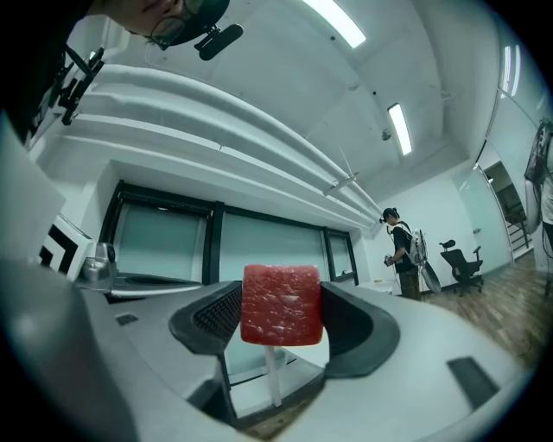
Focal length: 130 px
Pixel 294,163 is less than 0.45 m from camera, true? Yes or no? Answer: no
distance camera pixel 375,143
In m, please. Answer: Somewhere near 2.169 m.
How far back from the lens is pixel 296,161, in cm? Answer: About 109.8 cm from the camera.
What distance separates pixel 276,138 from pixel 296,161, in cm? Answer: Around 32.3 cm.
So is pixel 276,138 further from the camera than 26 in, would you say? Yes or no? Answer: yes
